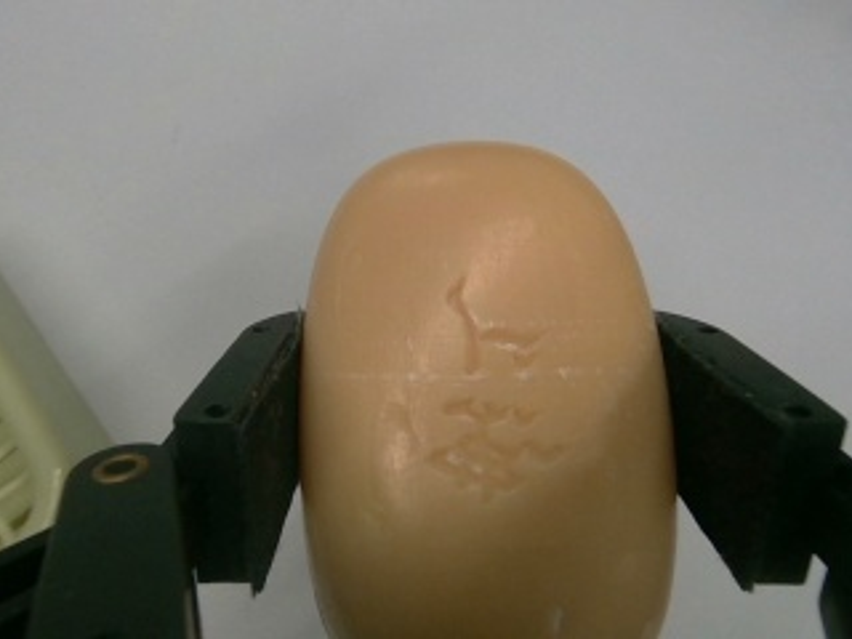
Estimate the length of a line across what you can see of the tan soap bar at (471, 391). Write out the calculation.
True size ≈ 5.0 cm
Opposite edges: (304, 391), (664, 391)
Apparent size = 664 − 304 = 360 px
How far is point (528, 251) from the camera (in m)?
0.079
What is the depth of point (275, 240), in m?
0.189
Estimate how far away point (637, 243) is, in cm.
19.1
